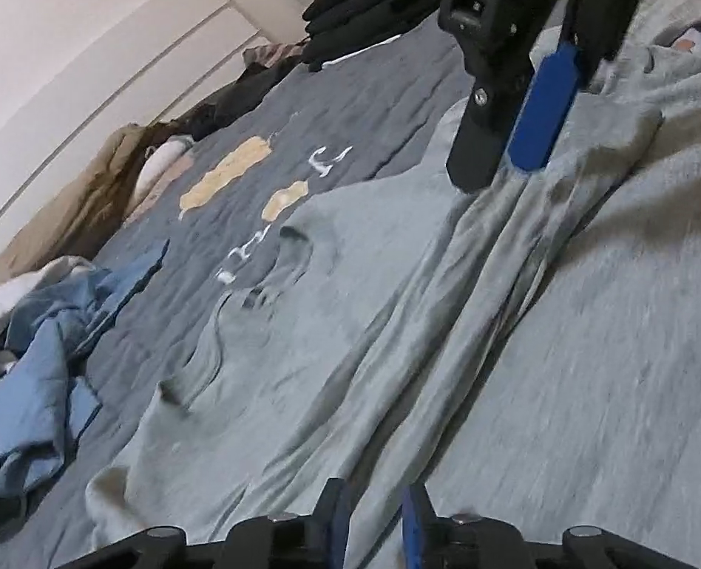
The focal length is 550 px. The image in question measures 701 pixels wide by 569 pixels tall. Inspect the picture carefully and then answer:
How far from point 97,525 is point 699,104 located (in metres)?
0.38

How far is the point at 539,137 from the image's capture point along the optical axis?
21.5cm

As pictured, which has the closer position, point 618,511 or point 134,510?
point 618,511

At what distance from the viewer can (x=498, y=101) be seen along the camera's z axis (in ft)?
0.53

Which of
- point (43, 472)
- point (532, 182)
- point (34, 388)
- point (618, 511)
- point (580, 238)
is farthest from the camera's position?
point (34, 388)

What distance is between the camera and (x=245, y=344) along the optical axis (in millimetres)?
332

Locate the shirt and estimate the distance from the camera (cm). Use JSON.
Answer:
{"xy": [694, 352], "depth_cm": 14.8}

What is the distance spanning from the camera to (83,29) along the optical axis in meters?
1.56

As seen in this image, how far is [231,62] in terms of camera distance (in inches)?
70.96

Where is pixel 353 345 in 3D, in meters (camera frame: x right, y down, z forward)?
(0.001, 0.030, 0.270)

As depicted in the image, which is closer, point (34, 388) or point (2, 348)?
point (34, 388)

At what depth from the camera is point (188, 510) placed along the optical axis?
10.29 inches

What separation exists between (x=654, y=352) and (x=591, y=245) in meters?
0.07

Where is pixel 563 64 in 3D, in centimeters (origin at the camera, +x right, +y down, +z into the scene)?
(8.2, -9.0, 19.7)

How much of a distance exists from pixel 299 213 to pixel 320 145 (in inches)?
9.55

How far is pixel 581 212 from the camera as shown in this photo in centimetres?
22.6

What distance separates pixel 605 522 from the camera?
13.0 cm

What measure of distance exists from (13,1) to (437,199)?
1.88 metres
